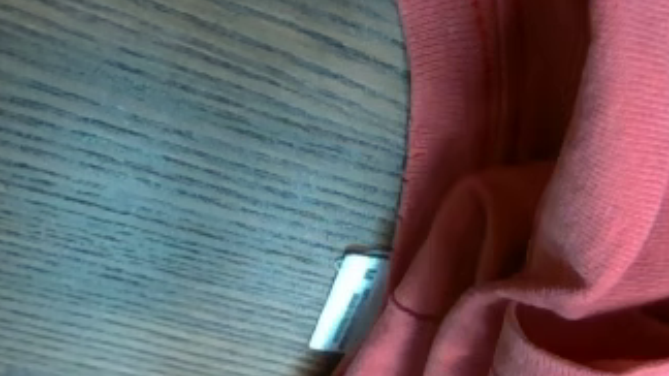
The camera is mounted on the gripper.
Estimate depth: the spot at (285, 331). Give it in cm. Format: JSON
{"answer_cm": 16.5}

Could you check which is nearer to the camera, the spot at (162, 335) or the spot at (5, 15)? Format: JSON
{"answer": "spot at (5, 15)"}

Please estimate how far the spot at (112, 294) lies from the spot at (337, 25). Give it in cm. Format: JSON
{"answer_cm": 8.1}

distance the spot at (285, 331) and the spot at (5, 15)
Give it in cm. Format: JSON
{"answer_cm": 9.3}

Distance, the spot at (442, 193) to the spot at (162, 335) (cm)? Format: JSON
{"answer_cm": 7.7}

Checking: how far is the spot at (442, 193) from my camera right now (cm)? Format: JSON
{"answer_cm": 14.4}

